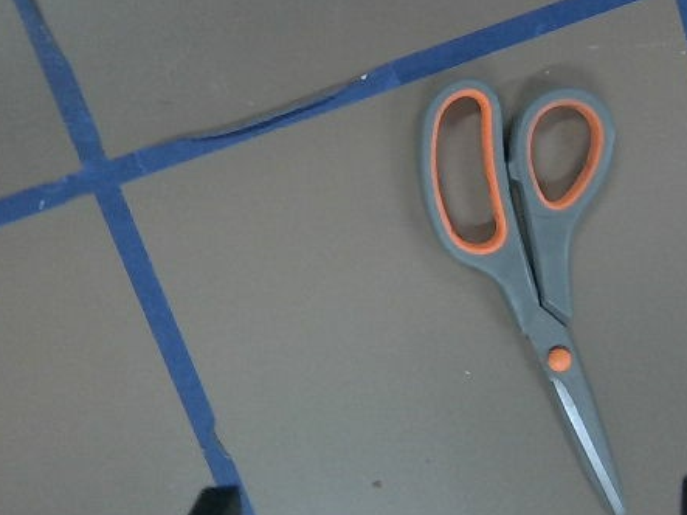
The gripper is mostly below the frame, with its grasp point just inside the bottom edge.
left or right of the gripper, the scissors at x=529, y=269? Use a full sentence. To grasp the scissors at x=529, y=269, the jaws have to slide right.
In the robot's wrist image, does the tool tip move up or down to aim at the scissors at x=529, y=269? Use a full sentence. As shown by the wrist cam, the gripper reaches the scissors at x=529, y=269 in aim by moving up.
How far ahead, along the approach direction, is the scissors at x=529, y=269 from the gripper fingers? (Unit: millimeters) Use a full sentence. Ignoring sideways offset, the scissors at x=529, y=269 are ahead of the fingertips along the tool axis by 133mm.
